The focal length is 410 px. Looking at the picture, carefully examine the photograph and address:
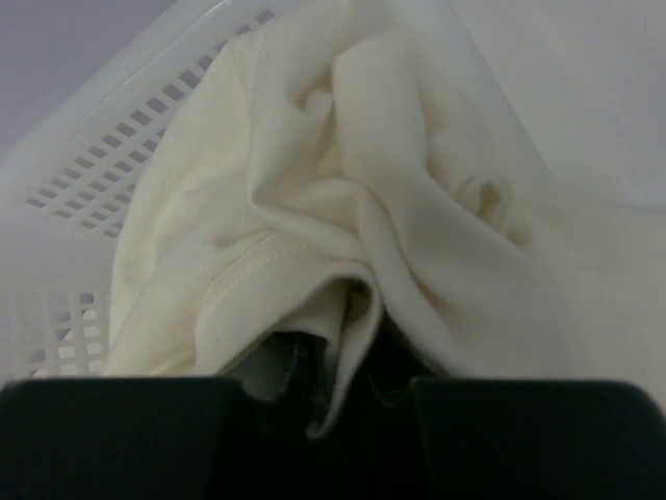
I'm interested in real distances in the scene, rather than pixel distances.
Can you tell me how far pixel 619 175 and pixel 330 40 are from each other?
0.135m

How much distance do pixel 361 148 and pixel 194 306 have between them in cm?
6.8

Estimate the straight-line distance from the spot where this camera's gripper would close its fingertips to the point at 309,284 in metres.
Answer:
0.055

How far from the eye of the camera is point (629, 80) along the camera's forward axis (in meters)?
0.177

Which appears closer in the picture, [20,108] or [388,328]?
[388,328]

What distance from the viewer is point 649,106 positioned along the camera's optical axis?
0.172m

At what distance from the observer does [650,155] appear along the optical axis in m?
0.169

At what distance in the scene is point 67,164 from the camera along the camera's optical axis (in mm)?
192

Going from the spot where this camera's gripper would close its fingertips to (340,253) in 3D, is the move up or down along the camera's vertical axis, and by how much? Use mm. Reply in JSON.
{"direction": "up", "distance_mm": 20}

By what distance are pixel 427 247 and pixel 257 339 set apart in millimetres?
50

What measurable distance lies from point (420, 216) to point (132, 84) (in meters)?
0.136

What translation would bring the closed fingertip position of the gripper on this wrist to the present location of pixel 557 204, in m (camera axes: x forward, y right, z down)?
(0.033, 0.101, -0.042)

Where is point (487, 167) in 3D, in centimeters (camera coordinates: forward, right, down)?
(14.2, 5.2, -3.0)

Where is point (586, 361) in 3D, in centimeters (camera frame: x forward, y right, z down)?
(16.9, 10.4, 4.5)

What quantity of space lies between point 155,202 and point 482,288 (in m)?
0.142

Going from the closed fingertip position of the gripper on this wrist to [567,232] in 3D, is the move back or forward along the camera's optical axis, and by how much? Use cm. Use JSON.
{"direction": "forward", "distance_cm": 3.0}

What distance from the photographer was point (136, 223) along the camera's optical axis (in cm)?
18.2

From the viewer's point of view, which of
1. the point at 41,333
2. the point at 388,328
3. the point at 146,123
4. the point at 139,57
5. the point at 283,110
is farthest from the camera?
the point at 41,333

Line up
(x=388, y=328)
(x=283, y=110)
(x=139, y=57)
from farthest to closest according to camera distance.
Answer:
(x=139, y=57) → (x=283, y=110) → (x=388, y=328)

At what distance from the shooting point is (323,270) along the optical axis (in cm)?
9.9

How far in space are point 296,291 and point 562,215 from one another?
0.466 ft

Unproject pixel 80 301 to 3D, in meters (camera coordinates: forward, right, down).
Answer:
(0.237, -0.151, 0.028)

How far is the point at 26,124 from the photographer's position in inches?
7.91

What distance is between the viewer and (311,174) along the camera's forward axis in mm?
127

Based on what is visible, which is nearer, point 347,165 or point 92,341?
point 347,165

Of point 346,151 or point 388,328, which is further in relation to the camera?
point 346,151

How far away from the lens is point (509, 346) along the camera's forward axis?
10.5 cm
